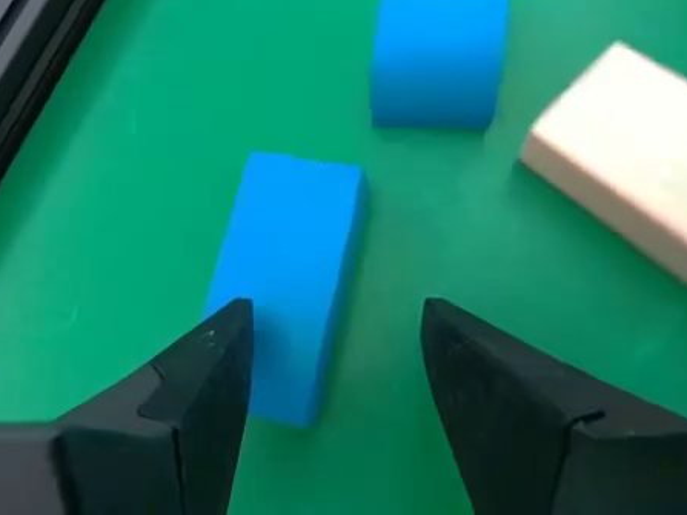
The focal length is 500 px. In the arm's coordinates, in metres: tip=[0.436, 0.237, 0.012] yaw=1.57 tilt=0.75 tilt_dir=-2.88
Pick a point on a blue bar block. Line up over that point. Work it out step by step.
Blue bar block: pixel (291, 279)
Going straight down, the gripper lands at: (340, 328)
Error right in the image ~ -0.010 m
Error up in the image ~ 0.010 m
Image right, in the arm's axes = (cos(yaw), sin(yaw)) = (cos(1.57), sin(1.57)) = (0.001, 1.000)
Image up, in the arm's axes = (-sin(yaw), cos(yaw)) = (-1.000, 0.001)
Move = error right * image right + error up * image up = -0.010 * (0.001, 1.000) + 0.010 * (-1.000, 0.001) = (-0.010, -0.010) m
New position = tip + move = (0.436, 0.237) + (-0.010, -0.010) = (0.426, 0.227) m
Length of the move = sqrt((-0.010)**2 + (-0.010)**2) = 0.014 m
Lined up already (within 0.02 m)? 0.014 < 0.02, so yes
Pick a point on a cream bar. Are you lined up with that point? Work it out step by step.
Cream bar: pixel (667, 169)
Going straight down, the gripper lands at: (340, 328)
Error right in the image ~ 0.067 m
Error up in the image ~ 0.026 m
Image right, in the arm's axes = (cos(yaw), sin(yaw)) = (cos(1.57), sin(1.57)) = (0.001, 1.000)
Image up, in the arm's axes = (-sin(yaw), cos(yaw)) = (-1.000, 0.001)
Move = error right * image right + error up * image up = 0.067 * (0.001, 1.000) + 0.026 * (-1.000, 0.001) = (-0.026, 0.067) m
New position = tip + move = (0.436, 0.237) + (-0.026, 0.067) = (0.410, 0.304) m
Length of the move = sqrt((-0.026)**2 + 0.067**2) = 0.072 m
Lined up (within 0.02 m)? 0.072 >= 0.02, so no
